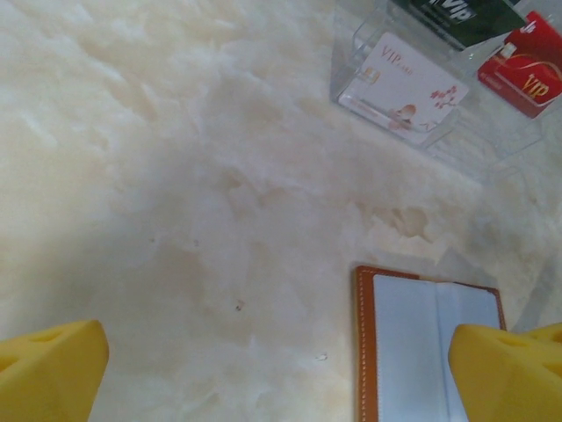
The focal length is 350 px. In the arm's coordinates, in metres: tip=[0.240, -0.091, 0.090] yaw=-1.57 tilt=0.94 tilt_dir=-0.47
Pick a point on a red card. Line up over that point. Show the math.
Red card: at (523, 74)
Where the gripper would land: (185, 339)
Gap right in the image ≈ 0.234 m
Gap up in the image ≈ 0.202 m
Image right, in the arm's axes = (cos(yaw), sin(yaw)) = (cos(-1.57), sin(-1.57)) = (0.001, -1.000)
Image up, in the arm's axes = (-sin(yaw), cos(yaw)) = (1.000, 0.001)
Move = gap right × image right + gap up × image up = 0.234 × (0.001, -1.000) + 0.202 × (1.000, 0.001) = (0.202, -0.234) m
New position = tip + move = (0.240, -0.091) + (0.202, -0.234) = (0.442, -0.325) m
Distance to move = √(0.202² + (-0.234)²) = 0.309 m
Lined up before moving (within 0.02 m)? 0.309 ≥ 0.02, so no
